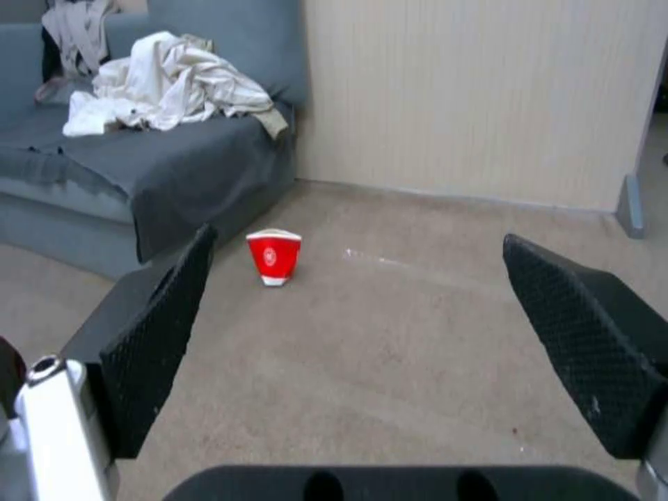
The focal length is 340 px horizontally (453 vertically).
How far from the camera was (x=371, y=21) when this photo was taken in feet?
3.897

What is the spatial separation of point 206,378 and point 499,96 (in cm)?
107.7

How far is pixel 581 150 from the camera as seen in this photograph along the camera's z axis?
108.2cm

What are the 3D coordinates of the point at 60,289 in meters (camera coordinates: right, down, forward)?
(-0.802, 0.085, 0.984)

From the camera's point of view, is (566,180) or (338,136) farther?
(338,136)

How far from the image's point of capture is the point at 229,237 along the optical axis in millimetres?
1126

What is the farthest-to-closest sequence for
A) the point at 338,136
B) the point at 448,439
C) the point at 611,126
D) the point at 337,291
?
the point at 338,136
the point at 611,126
the point at 337,291
the point at 448,439

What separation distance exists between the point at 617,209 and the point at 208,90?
135.8 cm

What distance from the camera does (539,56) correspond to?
1042 millimetres

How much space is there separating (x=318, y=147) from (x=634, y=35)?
3.404 feet

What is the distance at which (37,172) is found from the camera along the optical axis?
92.1 centimetres

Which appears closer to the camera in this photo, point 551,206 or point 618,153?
point 618,153

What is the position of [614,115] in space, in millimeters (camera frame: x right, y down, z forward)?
(843, -305, 1021)

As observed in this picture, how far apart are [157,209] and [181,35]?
72.3 cm

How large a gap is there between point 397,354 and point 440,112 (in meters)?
0.759

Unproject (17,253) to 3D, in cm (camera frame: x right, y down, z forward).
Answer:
(-110.1, 0.9, 116.7)

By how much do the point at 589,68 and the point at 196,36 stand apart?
1.314m

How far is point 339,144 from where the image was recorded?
138.8 centimetres

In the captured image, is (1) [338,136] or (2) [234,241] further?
(1) [338,136]

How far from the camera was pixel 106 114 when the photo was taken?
1.051m

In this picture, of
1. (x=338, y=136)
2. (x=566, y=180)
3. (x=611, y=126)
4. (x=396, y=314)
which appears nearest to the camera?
(x=396, y=314)

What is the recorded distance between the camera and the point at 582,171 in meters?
1.101

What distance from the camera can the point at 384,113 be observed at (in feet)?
4.195
